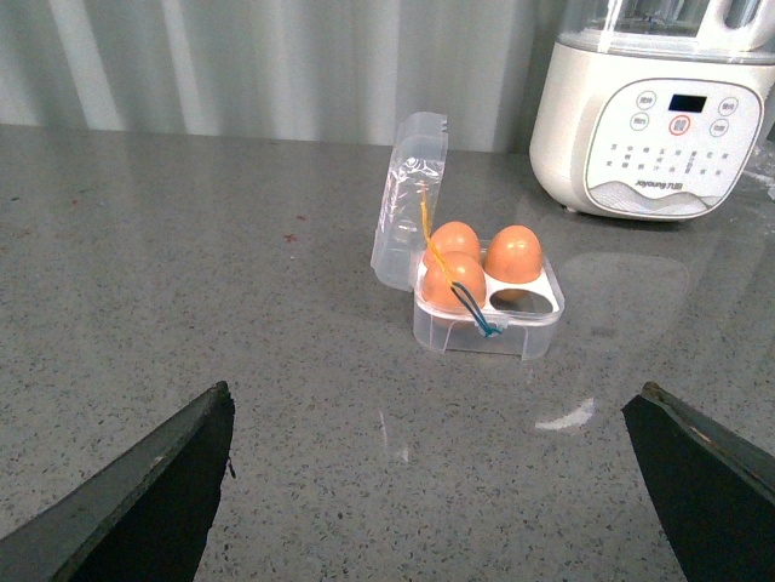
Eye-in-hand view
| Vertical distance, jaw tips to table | 13.3 centimeters. |
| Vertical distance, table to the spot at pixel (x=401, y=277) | 4.5 centimeters. |
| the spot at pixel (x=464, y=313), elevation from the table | 3.4 centimeters. |
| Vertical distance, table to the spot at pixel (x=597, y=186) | 4.9 centimeters. |
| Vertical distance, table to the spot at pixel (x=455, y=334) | 1.6 centimeters. |
